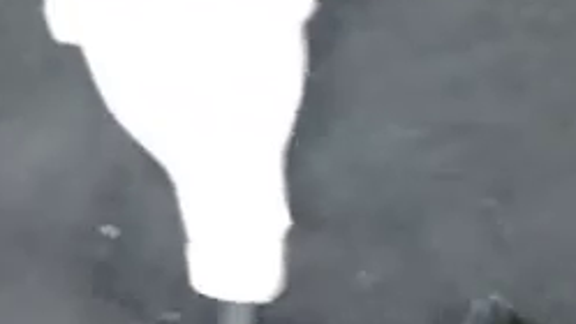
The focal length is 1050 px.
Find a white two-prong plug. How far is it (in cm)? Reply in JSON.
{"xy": [190, 28], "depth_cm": 10.7}
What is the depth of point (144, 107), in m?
0.11
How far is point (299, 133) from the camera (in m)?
0.12
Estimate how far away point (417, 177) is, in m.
0.12
